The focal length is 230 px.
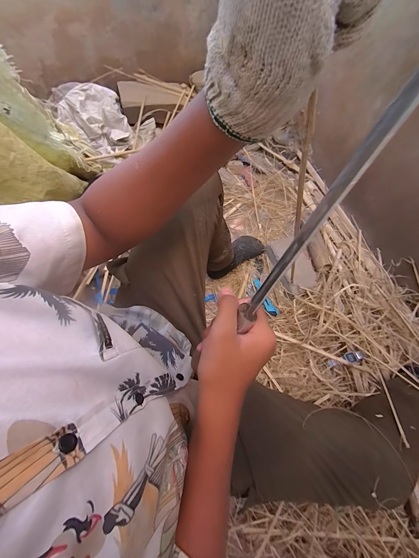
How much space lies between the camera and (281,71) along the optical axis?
11.3 cm

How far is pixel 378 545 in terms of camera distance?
0.531 metres

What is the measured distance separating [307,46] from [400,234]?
0.829 metres

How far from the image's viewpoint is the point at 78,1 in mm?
751

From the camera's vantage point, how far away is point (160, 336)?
14.23 inches

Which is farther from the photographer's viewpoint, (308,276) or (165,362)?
(308,276)

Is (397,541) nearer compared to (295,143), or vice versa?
(397,541)

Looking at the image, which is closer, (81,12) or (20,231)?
(20,231)

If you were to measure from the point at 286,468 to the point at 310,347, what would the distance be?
0.377 m

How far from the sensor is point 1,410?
0.142 meters

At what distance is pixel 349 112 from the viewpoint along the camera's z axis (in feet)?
2.510

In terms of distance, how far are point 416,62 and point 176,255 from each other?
76.0 centimetres

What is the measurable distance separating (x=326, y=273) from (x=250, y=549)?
30.76 inches

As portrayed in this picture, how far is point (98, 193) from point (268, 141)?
1.043 m

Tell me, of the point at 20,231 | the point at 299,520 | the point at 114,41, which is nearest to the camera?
the point at 20,231

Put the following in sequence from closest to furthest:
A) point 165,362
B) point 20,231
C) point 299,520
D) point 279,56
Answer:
point 279,56 < point 20,231 < point 165,362 < point 299,520

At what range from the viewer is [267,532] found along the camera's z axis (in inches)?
20.31

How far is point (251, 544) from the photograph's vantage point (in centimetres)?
54.9

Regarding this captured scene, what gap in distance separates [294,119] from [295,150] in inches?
4.72

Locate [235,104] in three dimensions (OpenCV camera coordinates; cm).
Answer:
(1.5, -10.0, 13.4)

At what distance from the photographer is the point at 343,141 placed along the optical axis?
809 millimetres

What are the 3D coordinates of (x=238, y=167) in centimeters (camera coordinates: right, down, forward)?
(12.5, -47.3, 99.0)

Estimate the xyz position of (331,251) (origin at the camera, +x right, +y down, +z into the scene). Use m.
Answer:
(0.444, -0.098, 0.848)
